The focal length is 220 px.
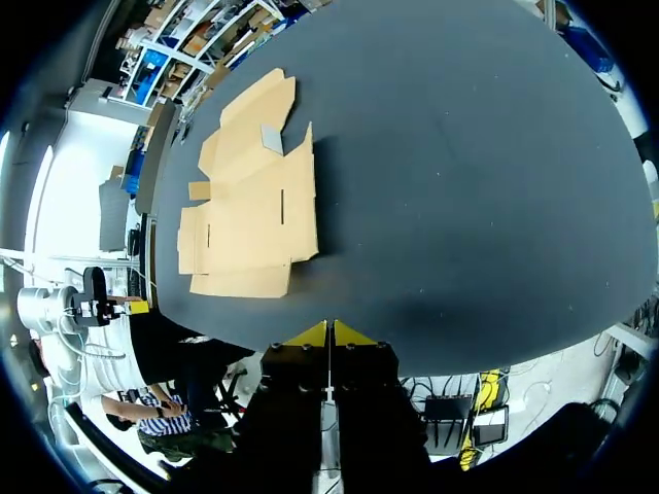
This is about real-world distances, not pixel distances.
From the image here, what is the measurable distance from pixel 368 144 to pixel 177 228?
1.670 ft

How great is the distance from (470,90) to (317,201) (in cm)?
20.4

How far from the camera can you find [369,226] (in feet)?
0.626

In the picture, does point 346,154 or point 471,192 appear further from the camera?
point 346,154

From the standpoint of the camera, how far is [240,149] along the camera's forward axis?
1.034 feet

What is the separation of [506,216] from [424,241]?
0.074 metres

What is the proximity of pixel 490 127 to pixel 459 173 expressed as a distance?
6.1 centimetres

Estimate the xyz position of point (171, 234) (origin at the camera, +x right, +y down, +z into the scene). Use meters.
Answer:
(-0.450, -0.037, 0.486)

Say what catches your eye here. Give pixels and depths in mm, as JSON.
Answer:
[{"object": "flat box", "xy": [252, 197], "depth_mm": 283}]

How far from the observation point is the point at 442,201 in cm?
15.8

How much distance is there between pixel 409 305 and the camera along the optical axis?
167mm

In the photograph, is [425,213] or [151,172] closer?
[425,213]

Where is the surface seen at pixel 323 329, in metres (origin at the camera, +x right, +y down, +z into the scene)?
(-0.004, 0.039, 0.098)

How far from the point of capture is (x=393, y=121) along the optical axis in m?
0.183

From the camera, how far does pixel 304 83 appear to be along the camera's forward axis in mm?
255

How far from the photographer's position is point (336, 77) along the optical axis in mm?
225

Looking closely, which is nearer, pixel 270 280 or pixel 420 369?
pixel 420 369

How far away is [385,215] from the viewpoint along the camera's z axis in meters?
0.183
